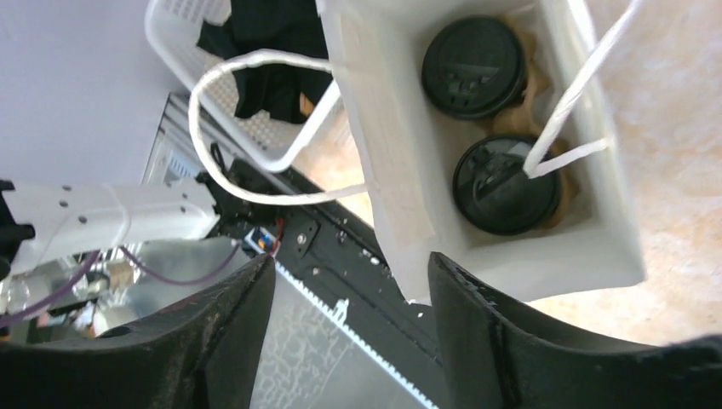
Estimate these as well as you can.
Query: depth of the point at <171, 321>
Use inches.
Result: about 3.1in
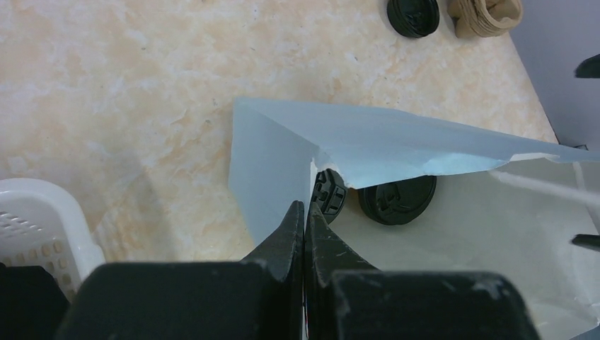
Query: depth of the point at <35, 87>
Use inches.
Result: about 12.1in
